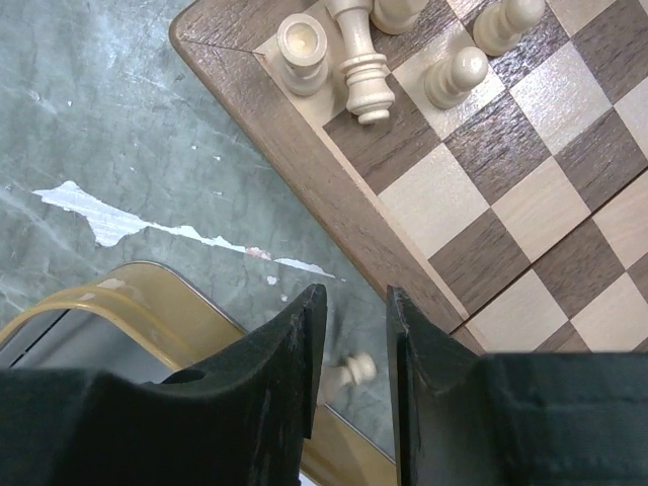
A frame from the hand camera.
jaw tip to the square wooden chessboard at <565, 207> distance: 87 mm
